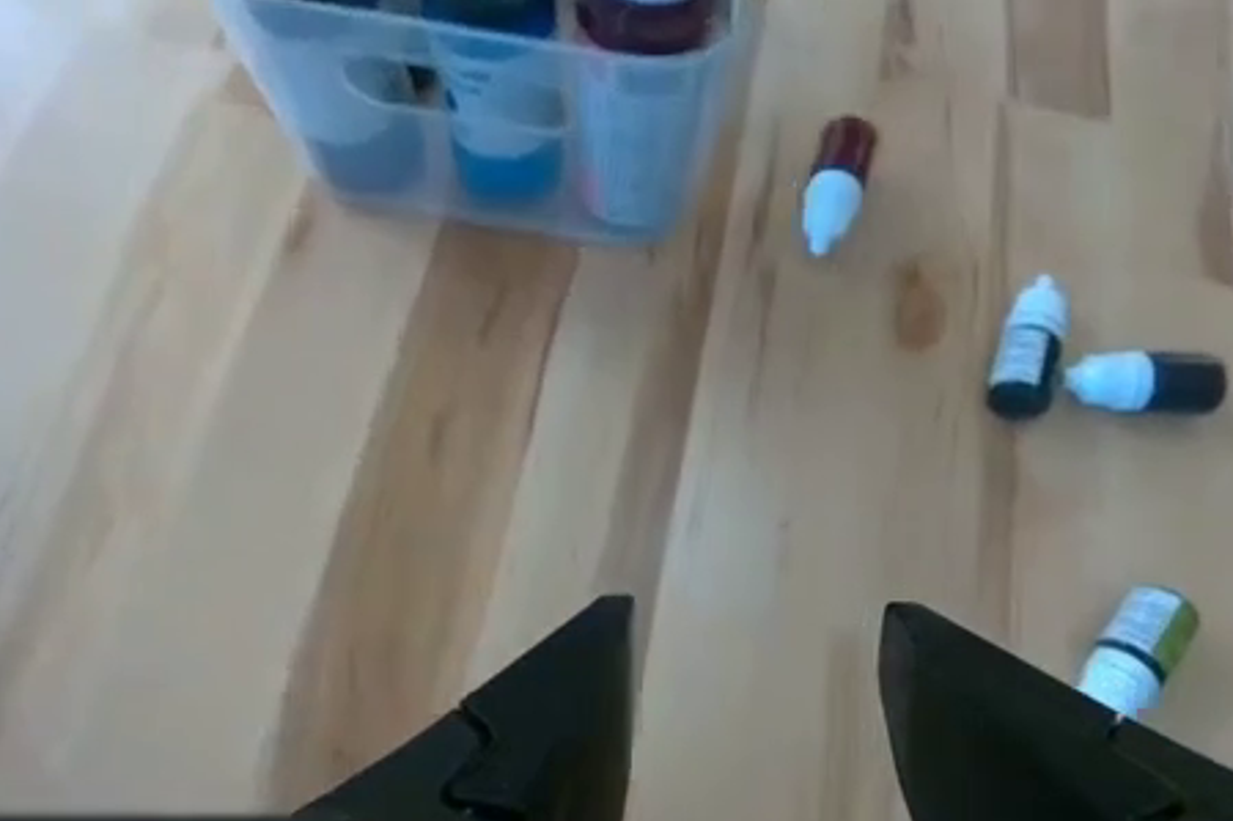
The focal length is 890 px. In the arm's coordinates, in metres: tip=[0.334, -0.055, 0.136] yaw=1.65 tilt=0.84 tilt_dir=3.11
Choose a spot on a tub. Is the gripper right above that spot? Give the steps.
Tub: at (399, 113)
Going straight down, the gripper lands at: (676, 805)
Gap right in the picture ≈ -0.079 m
Gap up in the picture ≈ 0.162 m
Picture right, in the arm's axes = (cos(yaw), sin(yaw)) = (cos(1.65), sin(1.65)) = (-0.079, 0.997)
Picture up, in the arm's axes = (-sin(yaw), cos(yaw)) = (-0.997, -0.079)
Move = gap right × picture right + gap up × picture up = -0.079 × (-0.079, 0.997) + 0.162 × (-0.997, -0.079) = (-0.155, -0.092) m
New position = tip + move = (0.334, -0.055) + (-0.155, -0.092) = (0.179, -0.147) m
Length of the move = √((-0.155)² + (-0.092)²) = 0.180 m
Lined up (within 0.02 m)? 0.180 ≥ 0.02, so no
